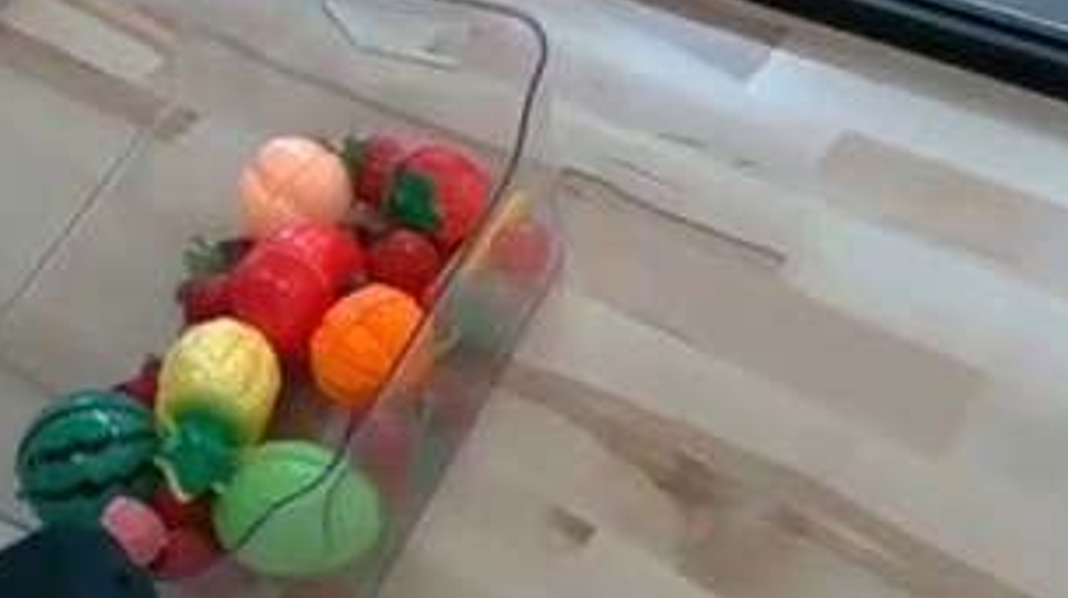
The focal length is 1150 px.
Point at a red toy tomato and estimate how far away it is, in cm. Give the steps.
Position in the image: (442, 183)
Endpoints: (422, 230), (459, 155)
Apparent span = sqrt((459 - 422)^2 + (230 - 155)^2) = 84 px
Physical span ≈ 3.5 cm
Distance from the camera = focal length * physical span / apparent span = 1150 * 3.5 / 84 = 47.9 cm
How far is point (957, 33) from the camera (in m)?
0.504
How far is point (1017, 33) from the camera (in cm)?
49.9
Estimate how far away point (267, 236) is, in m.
0.486
